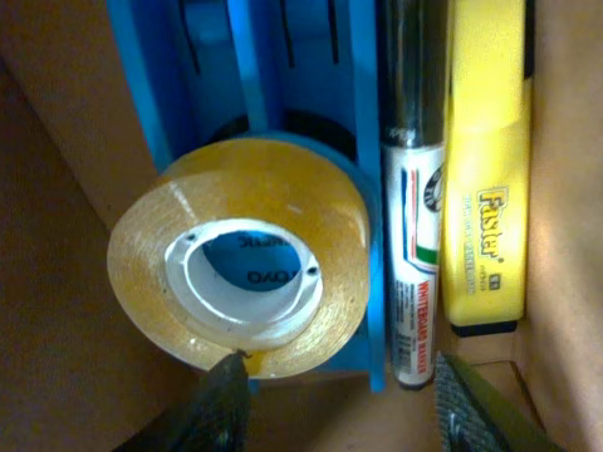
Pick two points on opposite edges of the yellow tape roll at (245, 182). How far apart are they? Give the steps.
True size ≈ 5.3 cm
Edge pixels: (108, 258), (367, 258)
Size in pixels = 367 − 108 = 259 px
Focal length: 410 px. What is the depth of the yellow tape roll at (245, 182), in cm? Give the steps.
Depth = focal length × true size ÷ size in pixels = 410 × 5.3 ÷ 259 = 8.4 cm
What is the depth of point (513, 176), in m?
0.110
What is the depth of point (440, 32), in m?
0.083
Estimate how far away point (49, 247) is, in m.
0.111
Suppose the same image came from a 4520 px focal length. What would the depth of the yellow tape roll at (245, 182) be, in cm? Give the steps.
Depth = focal length × true size ÷ size in pixels = 4520 × 5.3 ÷ 259 = 92.5 cm
